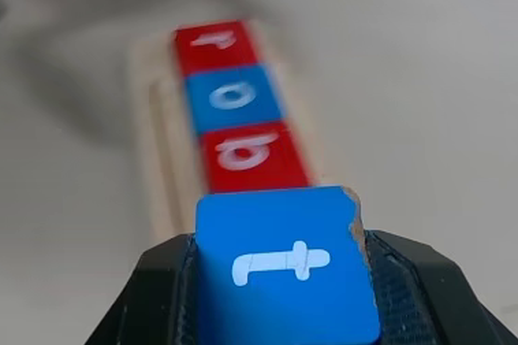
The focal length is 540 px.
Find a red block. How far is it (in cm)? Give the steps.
Position in the image: (256, 156)
Opposite edges: (204, 166), (299, 152)
Apparent span = sqrt((299 - 204)^2 + (166 - 152)^2) = 96 px
True span ≈ 3.0 cm
Distance from the camera = focal length * true span / apparent span = 540 * 3.0 / 96 = 16.9 cm
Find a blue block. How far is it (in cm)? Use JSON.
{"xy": [286, 289], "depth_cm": 8.8}
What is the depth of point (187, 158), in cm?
17.9
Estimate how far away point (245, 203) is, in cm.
9.9
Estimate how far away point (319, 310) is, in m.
0.086
